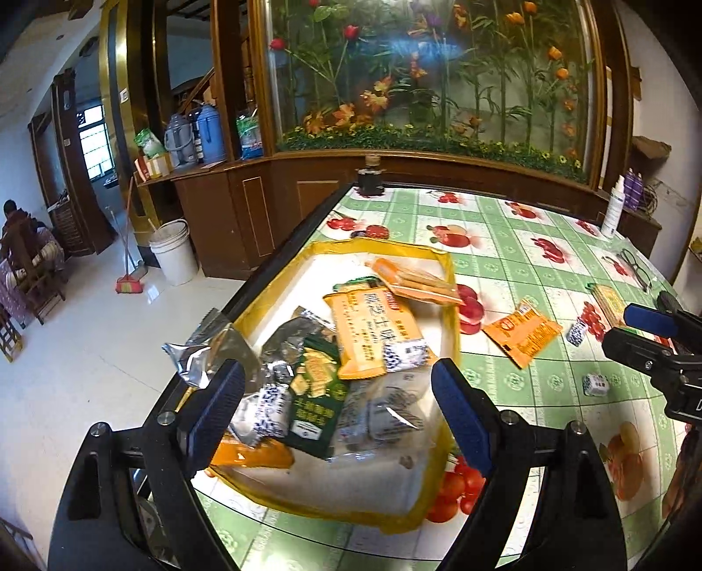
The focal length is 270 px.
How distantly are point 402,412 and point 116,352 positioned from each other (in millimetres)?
1746

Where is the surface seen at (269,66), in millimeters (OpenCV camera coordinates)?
(-356, -1152, 1023)

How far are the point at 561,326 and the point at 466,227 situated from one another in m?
0.268

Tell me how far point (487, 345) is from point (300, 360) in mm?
188

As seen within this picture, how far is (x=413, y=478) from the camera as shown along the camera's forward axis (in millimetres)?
151

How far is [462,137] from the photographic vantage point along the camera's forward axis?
1065mm

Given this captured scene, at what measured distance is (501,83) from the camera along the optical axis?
2.754 ft

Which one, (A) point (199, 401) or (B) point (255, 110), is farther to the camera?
(B) point (255, 110)

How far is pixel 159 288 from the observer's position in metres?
1.670

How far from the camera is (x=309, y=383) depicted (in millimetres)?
198

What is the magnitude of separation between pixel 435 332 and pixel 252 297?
0.209 metres

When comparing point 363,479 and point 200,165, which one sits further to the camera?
point 200,165

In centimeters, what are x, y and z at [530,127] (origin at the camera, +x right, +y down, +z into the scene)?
(97.7, -81.1, 92.5)

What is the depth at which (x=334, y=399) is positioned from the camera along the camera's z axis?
7.77 inches

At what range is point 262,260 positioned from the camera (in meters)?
1.609

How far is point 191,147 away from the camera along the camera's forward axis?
4.139 ft

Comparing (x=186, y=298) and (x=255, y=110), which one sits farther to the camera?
(x=186, y=298)

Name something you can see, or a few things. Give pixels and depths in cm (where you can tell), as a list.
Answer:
- yellow tray [452, 281]
- loose orange packet [522, 332]: 23.7 cm
